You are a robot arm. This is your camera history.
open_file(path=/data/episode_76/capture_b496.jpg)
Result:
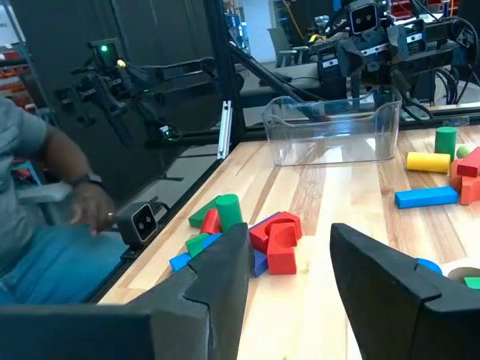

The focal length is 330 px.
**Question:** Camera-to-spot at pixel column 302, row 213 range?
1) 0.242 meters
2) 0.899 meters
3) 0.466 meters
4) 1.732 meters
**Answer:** 3)

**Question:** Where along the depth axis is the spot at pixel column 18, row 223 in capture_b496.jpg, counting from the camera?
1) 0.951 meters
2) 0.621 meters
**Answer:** 2)

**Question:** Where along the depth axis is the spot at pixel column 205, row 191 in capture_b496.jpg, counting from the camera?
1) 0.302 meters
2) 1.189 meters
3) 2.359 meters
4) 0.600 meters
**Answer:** 4)

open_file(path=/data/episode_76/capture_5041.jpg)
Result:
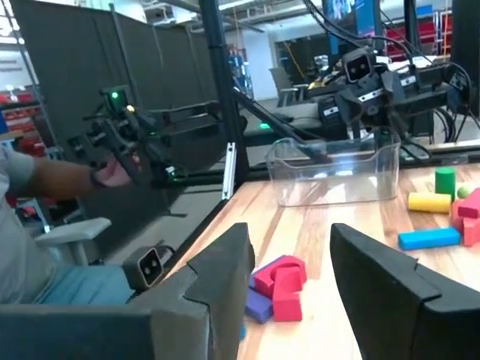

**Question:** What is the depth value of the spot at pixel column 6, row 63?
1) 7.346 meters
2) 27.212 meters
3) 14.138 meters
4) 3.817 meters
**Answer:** 4)

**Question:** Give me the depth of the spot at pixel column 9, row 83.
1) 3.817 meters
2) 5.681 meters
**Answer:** 1)

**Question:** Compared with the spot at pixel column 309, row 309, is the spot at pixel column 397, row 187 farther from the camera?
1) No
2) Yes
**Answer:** 2)

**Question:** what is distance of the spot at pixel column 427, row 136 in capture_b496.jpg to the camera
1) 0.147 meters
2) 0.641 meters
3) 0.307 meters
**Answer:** 2)

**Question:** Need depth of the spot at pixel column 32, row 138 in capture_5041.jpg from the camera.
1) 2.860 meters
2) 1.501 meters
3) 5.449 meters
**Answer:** 1)

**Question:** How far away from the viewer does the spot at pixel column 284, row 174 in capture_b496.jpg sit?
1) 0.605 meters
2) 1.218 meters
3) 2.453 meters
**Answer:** 1)

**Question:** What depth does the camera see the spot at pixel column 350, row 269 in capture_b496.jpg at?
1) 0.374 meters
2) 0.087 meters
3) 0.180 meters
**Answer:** 2)

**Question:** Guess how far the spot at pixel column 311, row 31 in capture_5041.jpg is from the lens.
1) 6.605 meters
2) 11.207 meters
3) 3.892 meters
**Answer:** 3)

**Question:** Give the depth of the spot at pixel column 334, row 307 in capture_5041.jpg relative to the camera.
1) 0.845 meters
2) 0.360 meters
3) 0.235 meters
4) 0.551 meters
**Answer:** 2)

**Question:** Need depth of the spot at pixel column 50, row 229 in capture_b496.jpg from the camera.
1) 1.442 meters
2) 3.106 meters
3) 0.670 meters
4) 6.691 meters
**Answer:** 3)

